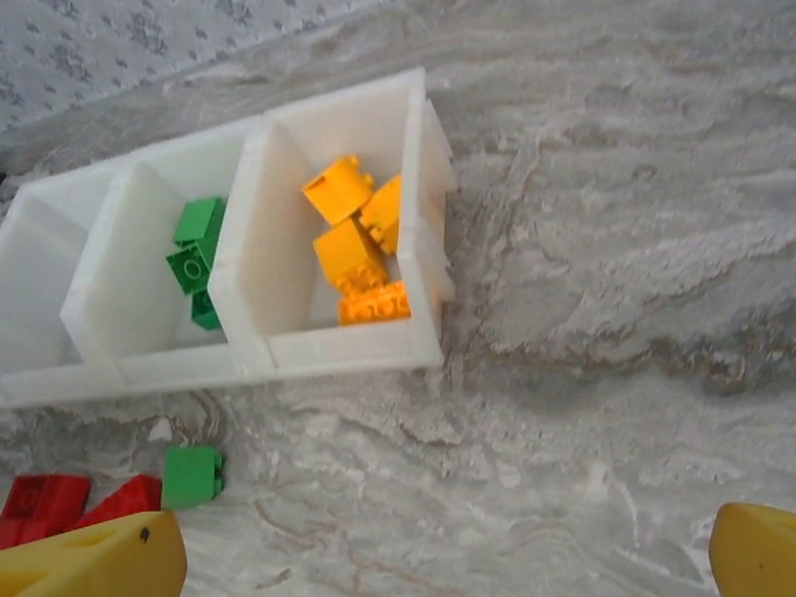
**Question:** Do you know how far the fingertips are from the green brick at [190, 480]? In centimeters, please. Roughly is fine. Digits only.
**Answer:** 29

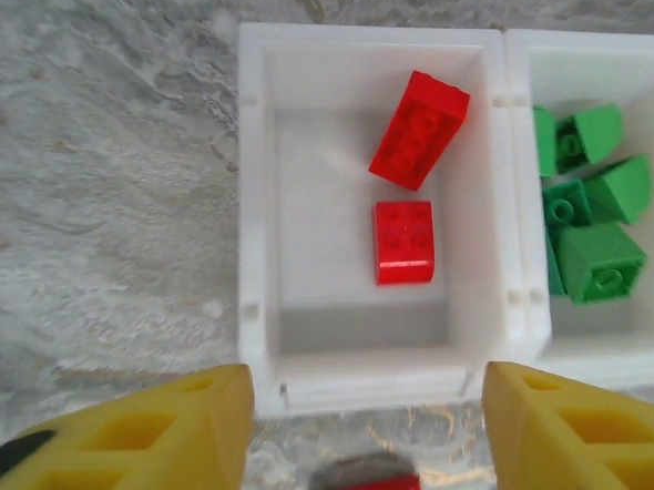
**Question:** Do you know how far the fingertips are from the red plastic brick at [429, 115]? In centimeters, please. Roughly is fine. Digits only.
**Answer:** 15

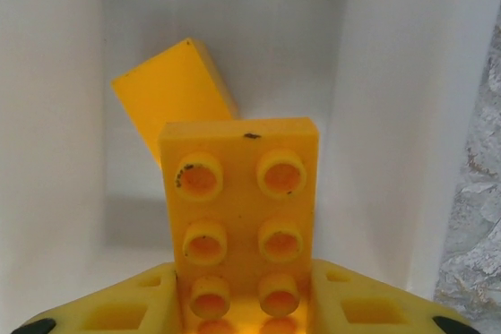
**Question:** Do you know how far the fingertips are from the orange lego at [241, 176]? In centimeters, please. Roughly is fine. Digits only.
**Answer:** 3

